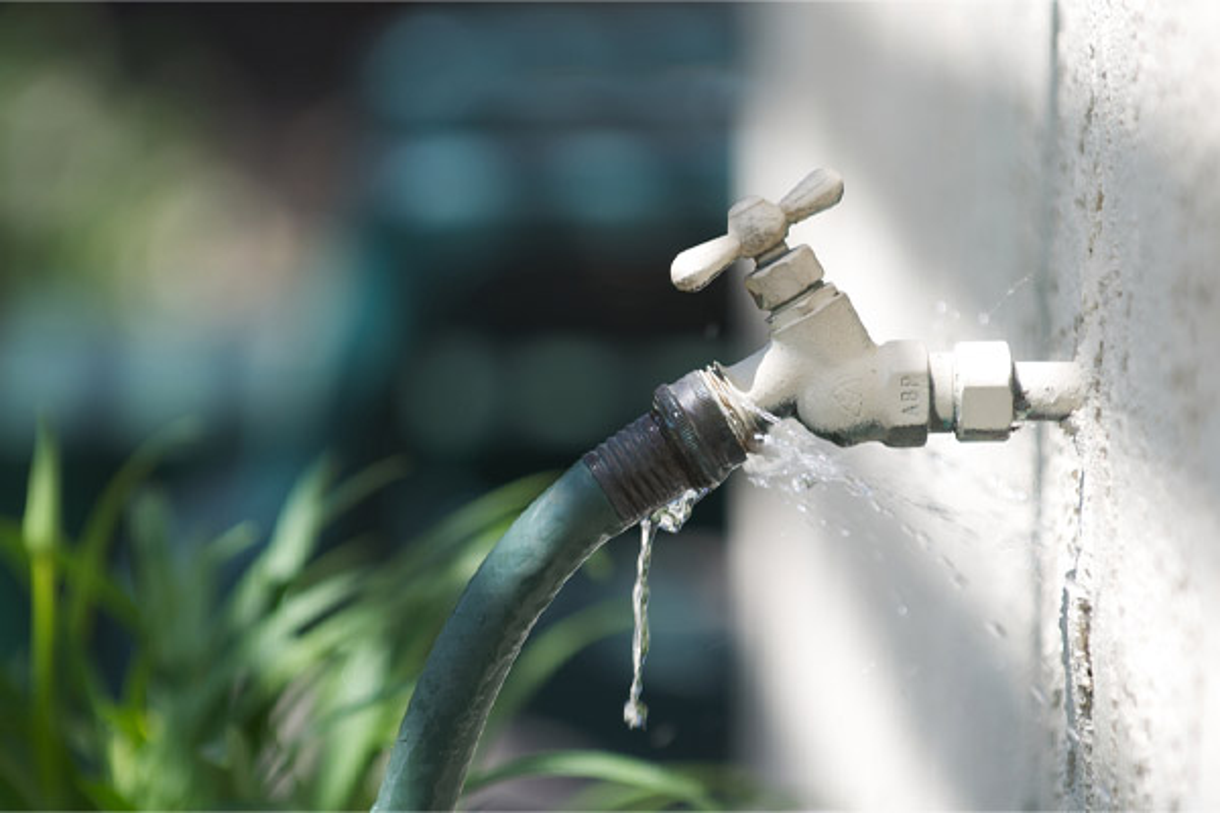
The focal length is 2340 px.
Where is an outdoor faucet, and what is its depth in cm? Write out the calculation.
Pixel: (846, 352)
Endpoints: (688, 251), (1062, 417)
Span in pixels = sqrt((1062 - 688)**2 + (417 - 251)**2) = 409 px
Actual span ~ 13.1 cm
Distance = focal length * actual span / span in pixels = 2340 * 13.1 / 409 = 74.9 cm
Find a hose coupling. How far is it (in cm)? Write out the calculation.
Pixel: (672, 448)
Endpoints: (606, 496), (730, 405)
Span in pixels = sqrt((730 - 606)**2 + (496 - 405)**2) = 154 px
Actual span ~ 4.8 cm
Distance = focal length * actual span / span in pixels = 2340 * 4.8 / 154 = 72.9 cm
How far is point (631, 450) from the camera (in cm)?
73.1
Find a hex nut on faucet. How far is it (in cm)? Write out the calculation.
Pixel: (983, 391)
Endpoints: (983, 342), (985, 440)
Span in pixels = sqrt((985 - 983)**2 + (440 - 342)**2) = 98 px
Actual span ~ 3.1 cm
Distance = focal length * actual span / span in pixels = 2340 * 3.1 / 98 = 74.0 cm
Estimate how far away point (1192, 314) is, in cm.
69.4
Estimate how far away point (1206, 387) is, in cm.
68.5
